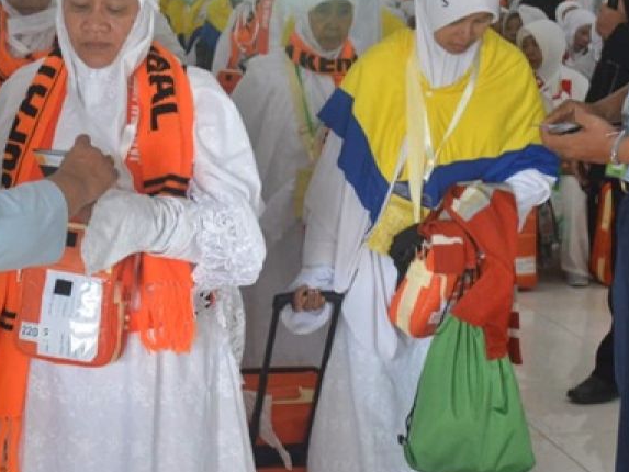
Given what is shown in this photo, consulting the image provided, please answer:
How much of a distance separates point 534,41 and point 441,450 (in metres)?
4.35

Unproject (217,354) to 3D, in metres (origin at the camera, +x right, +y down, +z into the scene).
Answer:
(-0.19, 0.23, 2.56)

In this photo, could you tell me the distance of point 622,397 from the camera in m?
3.16

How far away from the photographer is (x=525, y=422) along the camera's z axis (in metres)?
3.02

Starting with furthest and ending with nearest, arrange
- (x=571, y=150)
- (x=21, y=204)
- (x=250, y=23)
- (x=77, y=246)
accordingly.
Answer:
(x=250, y=23) → (x=571, y=150) → (x=77, y=246) → (x=21, y=204)

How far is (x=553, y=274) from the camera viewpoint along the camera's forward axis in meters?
7.22

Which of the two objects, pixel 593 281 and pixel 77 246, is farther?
pixel 593 281

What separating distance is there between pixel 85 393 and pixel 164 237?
0.36m

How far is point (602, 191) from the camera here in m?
6.66

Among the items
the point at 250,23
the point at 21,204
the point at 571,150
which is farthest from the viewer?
the point at 250,23

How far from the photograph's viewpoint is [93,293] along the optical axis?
7.76 feet

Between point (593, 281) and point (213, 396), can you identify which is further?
point (593, 281)

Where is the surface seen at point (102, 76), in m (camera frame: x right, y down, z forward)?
(-0.41, -0.31, 2.49)

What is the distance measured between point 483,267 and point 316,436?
629 millimetres

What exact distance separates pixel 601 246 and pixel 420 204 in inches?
152

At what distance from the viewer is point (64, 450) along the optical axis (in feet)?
8.07

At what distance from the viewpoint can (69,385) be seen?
2.46 metres

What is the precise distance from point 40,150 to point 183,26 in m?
7.60

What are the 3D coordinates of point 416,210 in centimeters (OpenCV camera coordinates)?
(24, -6, 305)

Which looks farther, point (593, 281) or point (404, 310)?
point (593, 281)

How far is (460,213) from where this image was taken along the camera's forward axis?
2.99 m

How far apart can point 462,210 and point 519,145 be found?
0.23 meters

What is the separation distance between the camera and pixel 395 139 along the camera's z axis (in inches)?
121
